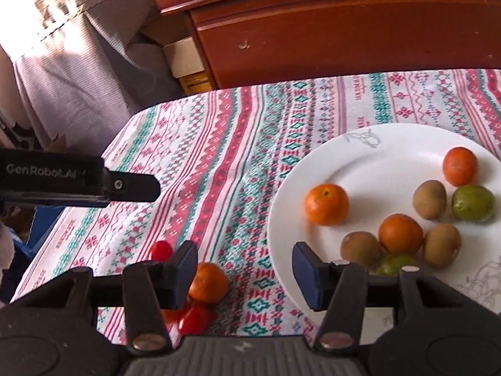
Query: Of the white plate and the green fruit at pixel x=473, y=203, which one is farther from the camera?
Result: the white plate
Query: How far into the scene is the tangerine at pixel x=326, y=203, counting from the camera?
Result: 21.9 cm
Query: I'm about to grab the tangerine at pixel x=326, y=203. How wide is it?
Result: 3.4 cm
